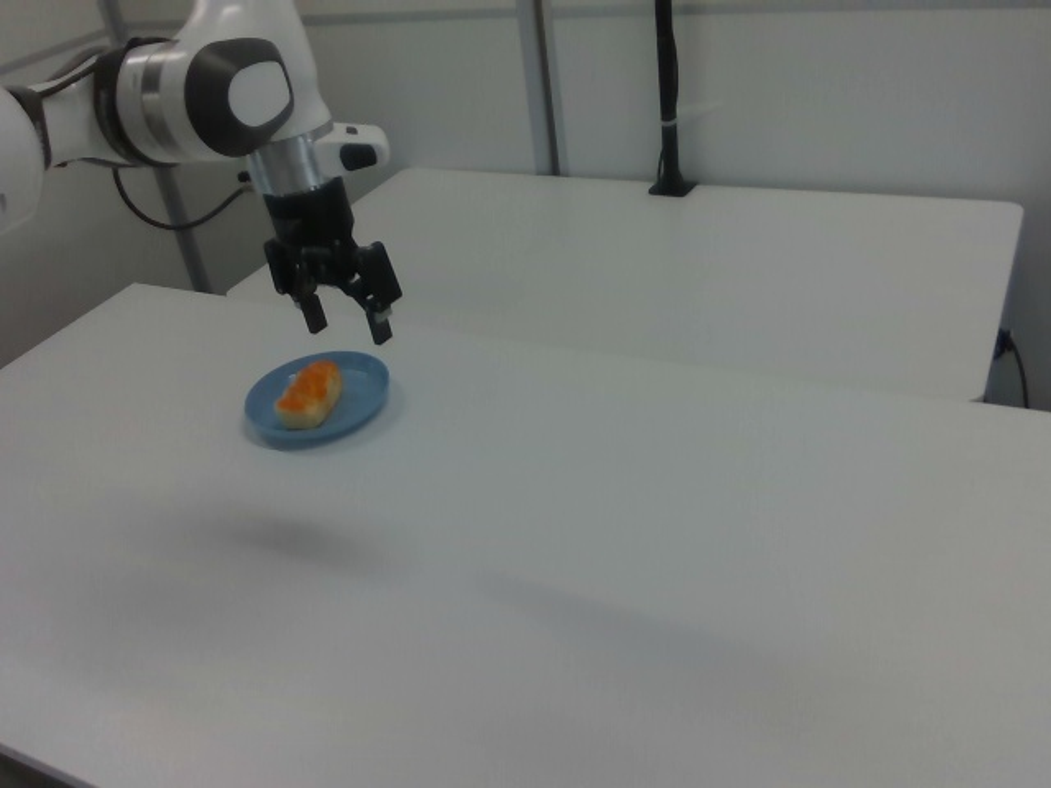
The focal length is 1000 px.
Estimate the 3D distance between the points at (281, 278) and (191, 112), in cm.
26.5
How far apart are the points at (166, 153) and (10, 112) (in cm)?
20.2
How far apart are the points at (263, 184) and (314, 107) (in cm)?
8.3
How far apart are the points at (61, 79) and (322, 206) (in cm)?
23.4
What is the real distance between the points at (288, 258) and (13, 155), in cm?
40.3
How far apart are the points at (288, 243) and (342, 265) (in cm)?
5.4
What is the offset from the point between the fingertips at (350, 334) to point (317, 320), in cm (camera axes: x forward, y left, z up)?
1.9, 3.8, 1.5
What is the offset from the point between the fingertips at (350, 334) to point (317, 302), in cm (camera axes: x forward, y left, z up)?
1.5, 3.7, 3.3
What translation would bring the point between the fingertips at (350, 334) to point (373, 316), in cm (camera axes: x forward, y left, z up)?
-4.8, -3.1, 1.5
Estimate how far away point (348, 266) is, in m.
0.954
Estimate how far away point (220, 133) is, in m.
0.787
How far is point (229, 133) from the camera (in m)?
0.791
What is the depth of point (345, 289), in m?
0.961
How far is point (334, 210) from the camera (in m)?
0.930
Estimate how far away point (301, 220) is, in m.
0.919
